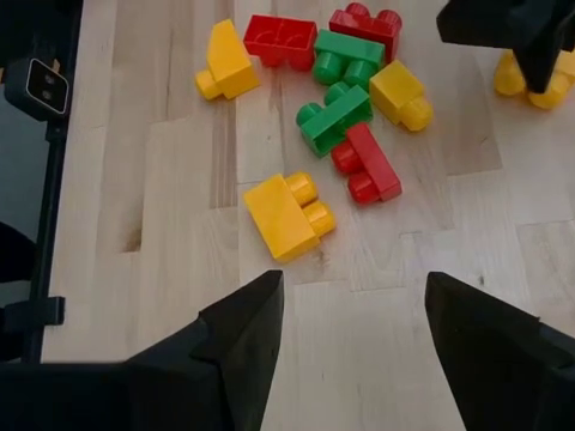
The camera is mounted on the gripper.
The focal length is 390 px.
Question: Would you be wrong to say the yellow block at pixel (397, 90) is in neither the centre nor the right of the picture?
Answer: yes

Question: If the robot grabbed at the view's centre and missed the yellow block at pixel (397, 90), which way should the next attempt move, left or right?
Answer: right

Question: Suppose the image is rotated 180 degrees. Which of the yellow block at pixel (397, 90) or the red block at pixel (359, 159) would end up nearer the top edge?
Answer: the red block

